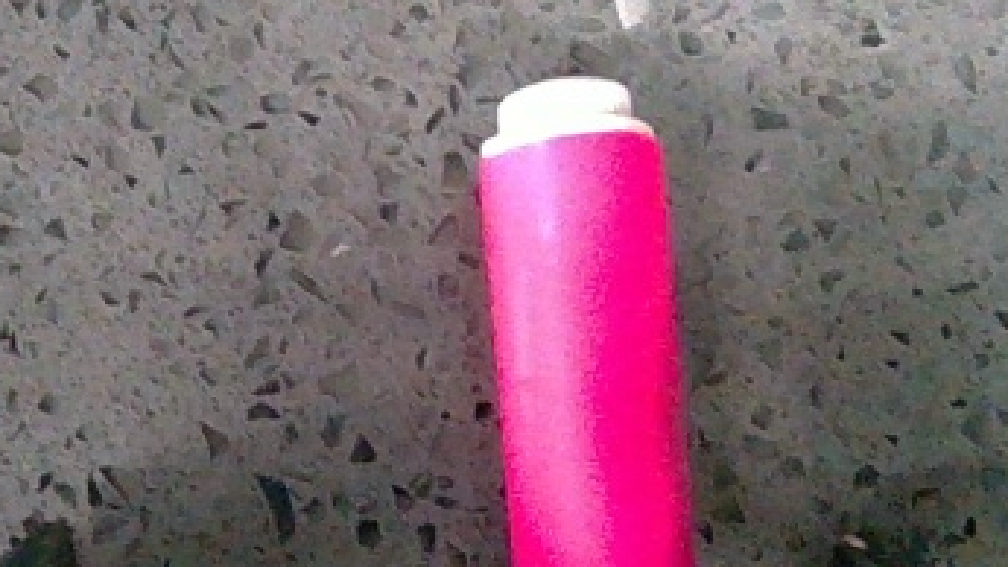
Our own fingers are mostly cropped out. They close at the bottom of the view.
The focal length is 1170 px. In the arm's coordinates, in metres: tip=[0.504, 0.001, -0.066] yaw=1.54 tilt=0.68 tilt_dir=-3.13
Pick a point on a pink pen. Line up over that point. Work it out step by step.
Pink pen: at (577, 223)
Going straight down, the gripper lands at: (431, 563)
Offset right in the image ≈ 0.010 m
Offset up in the image ≈ 0.027 m
Image right, in the arm's axes = (cos(yaw), sin(yaw)) = (cos(1.54), sin(1.54)) = (0.031, 1.000)
Image up, in the arm's axes = (-sin(yaw), cos(yaw)) = (-1.000, 0.031)
Move = offset right × image right + offset up × image up = 0.010 × (0.031, 1.000) + 0.027 × (-1.000, 0.031) = (-0.027, 0.011) m
New position = tip + move = (0.504, 0.001) + (-0.027, 0.011) = (0.477, 0.012) m
Distance to move = √((-0.027)² + 0.011²) = 0.029 m
Already lined up (within 0.02 m)? 0.029 ≥ 0.02, so no
